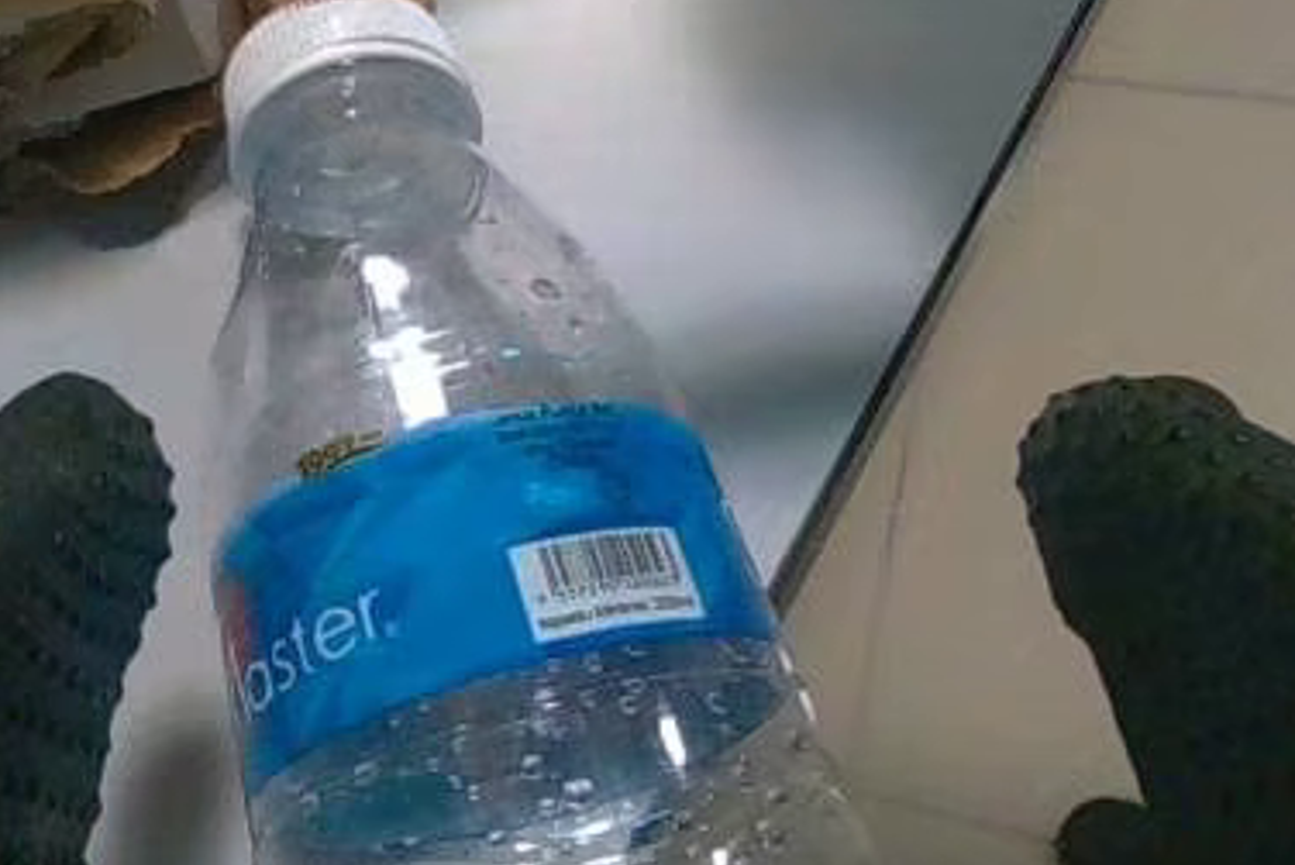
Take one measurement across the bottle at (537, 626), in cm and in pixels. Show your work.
Actual size ≈ 4.4 cm
Opposite edges: (241, 751), (743, 540)
Size in the image = √((743 − 241)² + (751 − 540)²) = 545 px
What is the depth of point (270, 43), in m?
0.143
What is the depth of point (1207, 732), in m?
0.077
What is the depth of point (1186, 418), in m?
0.087
